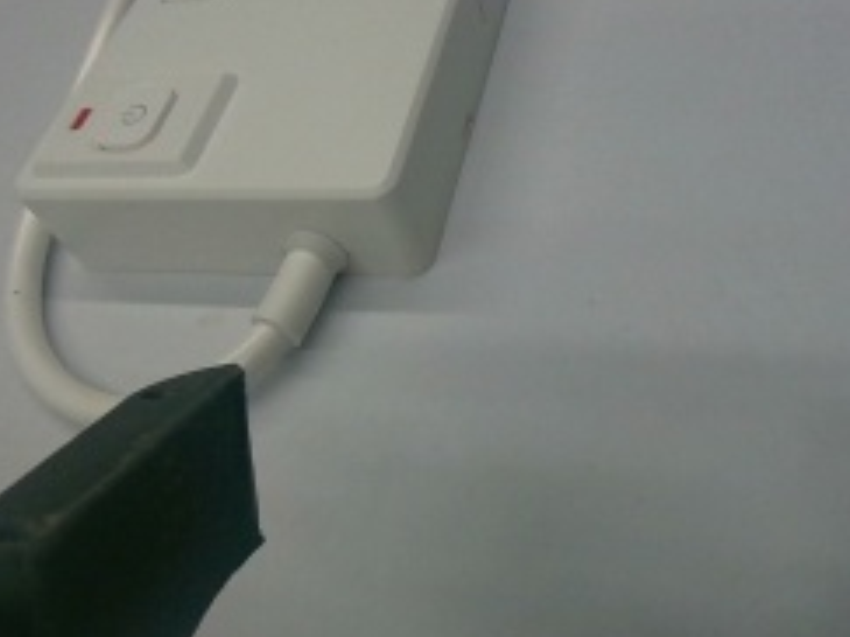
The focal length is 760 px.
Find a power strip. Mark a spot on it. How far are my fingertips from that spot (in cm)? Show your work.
Where the fingertips would meet: pixel (590, 390), depth ≈ 11.2 cm
Power strip: pixel (288, 75), depth ≈ 16.1 cm
Forward = object depth − fingertip depth = 16.1 − 11.2 = 4.9 cm
Right of the fingertips ≈ -6.0 cm
Down from the fingertips ≈ -6.4 cm
Straight-line distance = √(forward² + right² + down²) = √(4.9² + (-6.0)² + (-6.4)²) = 10.0 cm
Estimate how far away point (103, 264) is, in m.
0.171
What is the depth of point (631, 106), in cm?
17.4
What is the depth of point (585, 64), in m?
0.184
